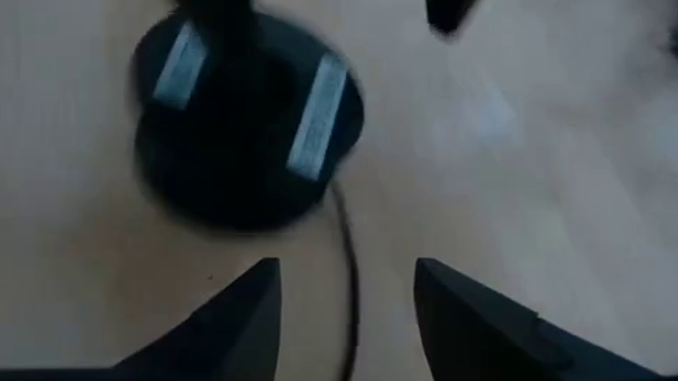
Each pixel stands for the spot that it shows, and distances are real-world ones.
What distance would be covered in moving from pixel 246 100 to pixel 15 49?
8.6 centimetres

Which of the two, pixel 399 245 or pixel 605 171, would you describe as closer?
pixel 399 245

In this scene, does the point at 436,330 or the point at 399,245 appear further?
the point at 399,245

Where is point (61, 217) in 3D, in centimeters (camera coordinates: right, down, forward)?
(-8.0, 0.8, 12.5)

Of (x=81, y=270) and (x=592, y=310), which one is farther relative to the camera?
(x=592, y=310)

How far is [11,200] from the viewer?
0.400 ft

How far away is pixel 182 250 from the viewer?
0.132m

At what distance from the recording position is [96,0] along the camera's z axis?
16.8 cm

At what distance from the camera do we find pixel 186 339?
0.064 metres

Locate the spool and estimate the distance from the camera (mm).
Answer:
(246, 120), 132 mm

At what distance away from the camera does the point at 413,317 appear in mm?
147

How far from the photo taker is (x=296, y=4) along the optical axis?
20.4 centimetres

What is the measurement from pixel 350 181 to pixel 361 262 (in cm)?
3.1

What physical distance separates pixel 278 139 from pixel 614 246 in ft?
0.494

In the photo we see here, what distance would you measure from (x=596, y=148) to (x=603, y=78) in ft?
0.187

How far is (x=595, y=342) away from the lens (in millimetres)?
167

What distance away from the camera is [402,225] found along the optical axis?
164 mm

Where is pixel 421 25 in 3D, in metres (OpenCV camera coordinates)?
(0.040, -0.081, 0.227)

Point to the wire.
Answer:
(353,289)
